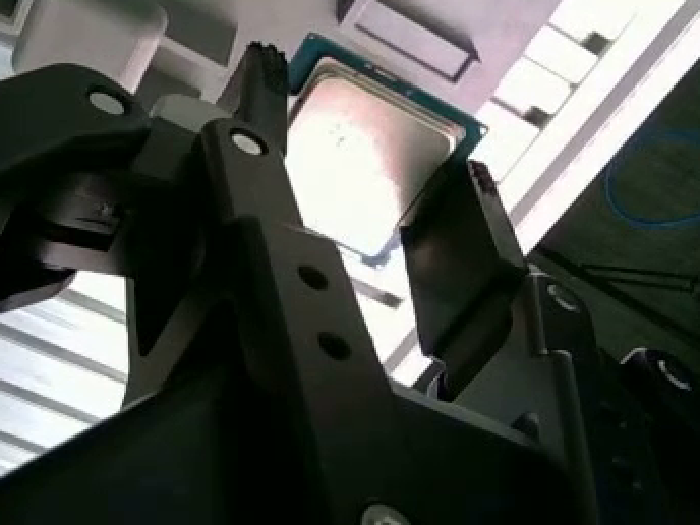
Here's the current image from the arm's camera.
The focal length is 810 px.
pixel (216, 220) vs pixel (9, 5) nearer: Pixel (216, 220).
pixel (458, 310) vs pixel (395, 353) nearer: Pixel (458, 310).
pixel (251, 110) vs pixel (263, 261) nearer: Pixel (263, 261).
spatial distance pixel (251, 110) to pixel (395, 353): 325 millimetres.
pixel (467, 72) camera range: 323 millimetres.
